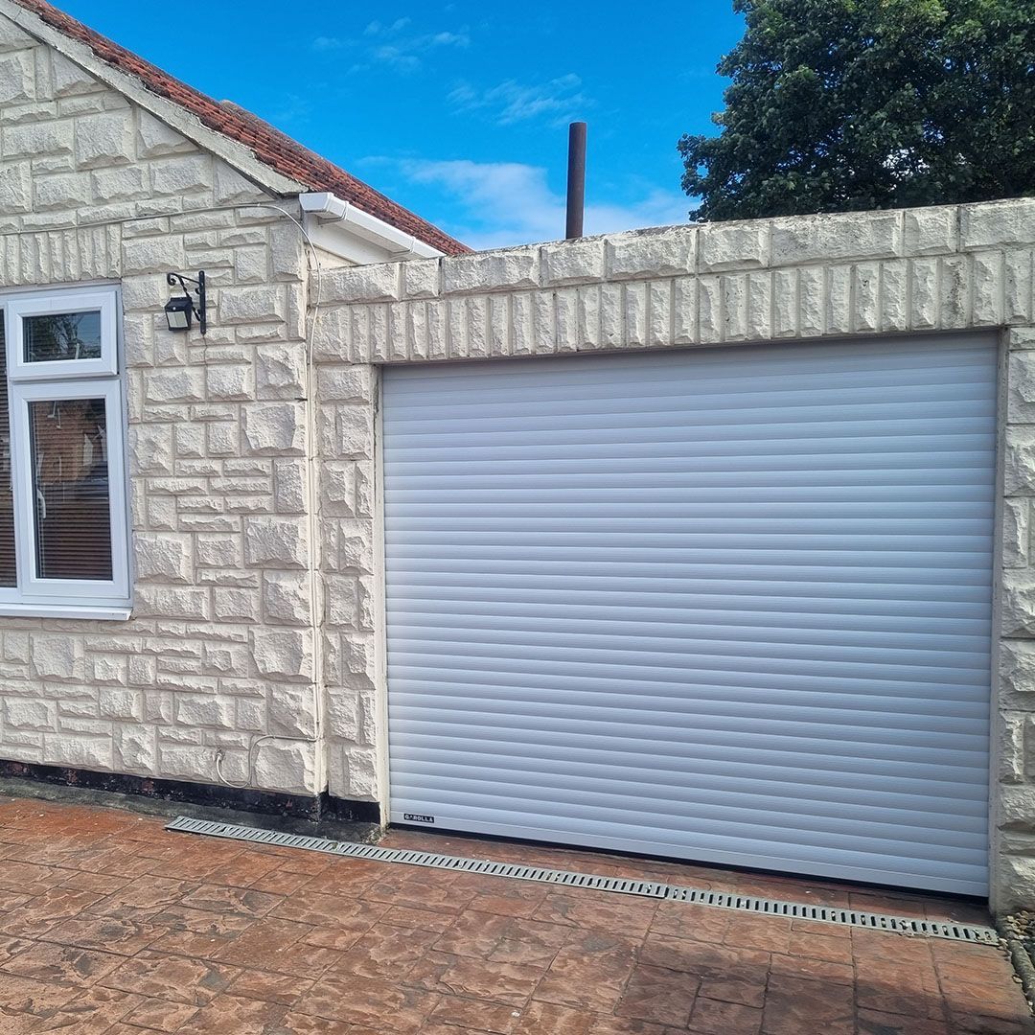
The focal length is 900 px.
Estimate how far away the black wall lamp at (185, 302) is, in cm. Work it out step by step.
Edges: (200, 270), (200, 334)
Real size ≈ 37.3 cm
Apparent size = 334 - 270 = 64 px
Distance = focal length × real size / apparent size = 900 × 37.3 / 64 = 524.5 cm
